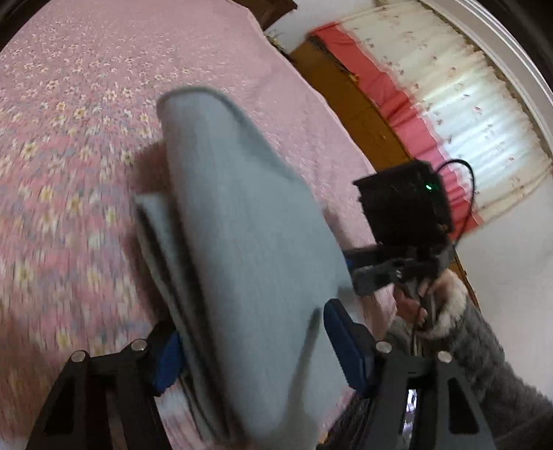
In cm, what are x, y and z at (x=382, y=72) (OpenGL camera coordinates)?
(118.9, 169.4, -186.8)

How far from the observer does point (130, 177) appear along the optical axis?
0.125 metres

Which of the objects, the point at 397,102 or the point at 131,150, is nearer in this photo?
the point at 131,150

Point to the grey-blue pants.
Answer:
(249, 249)

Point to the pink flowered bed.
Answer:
(58, 146)

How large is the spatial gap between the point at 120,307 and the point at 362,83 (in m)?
2.713

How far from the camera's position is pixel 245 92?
1.091ft

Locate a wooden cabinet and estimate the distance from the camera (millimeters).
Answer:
[348, 102], 1954 millimeters

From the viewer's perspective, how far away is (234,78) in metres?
0.333

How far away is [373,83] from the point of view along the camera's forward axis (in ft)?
6.382

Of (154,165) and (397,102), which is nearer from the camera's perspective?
(154,165)

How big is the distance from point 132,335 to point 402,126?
254.2cm

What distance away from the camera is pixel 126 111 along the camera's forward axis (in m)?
0.140

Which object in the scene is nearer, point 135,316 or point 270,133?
point 135,316

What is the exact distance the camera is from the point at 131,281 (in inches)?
3.97

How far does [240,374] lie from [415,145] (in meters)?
2.509

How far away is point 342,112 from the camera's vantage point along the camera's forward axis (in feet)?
6.578

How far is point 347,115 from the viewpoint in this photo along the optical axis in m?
1.977

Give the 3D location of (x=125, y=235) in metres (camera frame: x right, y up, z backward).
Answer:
(-0.086, -0.005, -0.108)

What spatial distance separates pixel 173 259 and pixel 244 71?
447 millimetres
